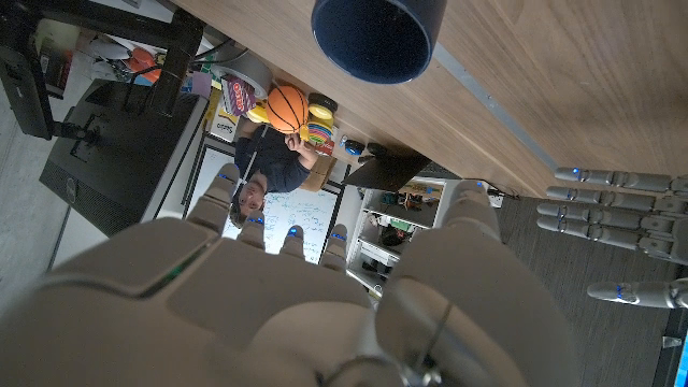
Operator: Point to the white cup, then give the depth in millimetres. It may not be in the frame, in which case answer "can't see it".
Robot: can't see it
Operator: Locate the cup and estimate the distance from the camera (millimetres). It may not be in the frame, in which case answer "can't see it".
Robot: x=378, y=39, 204 millimeters
